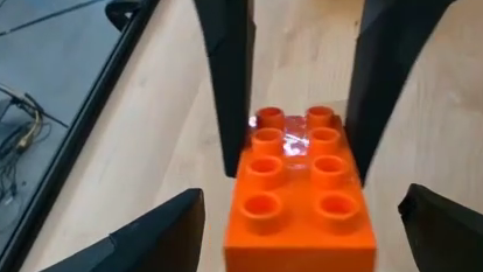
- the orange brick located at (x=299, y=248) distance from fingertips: 2.4 cm
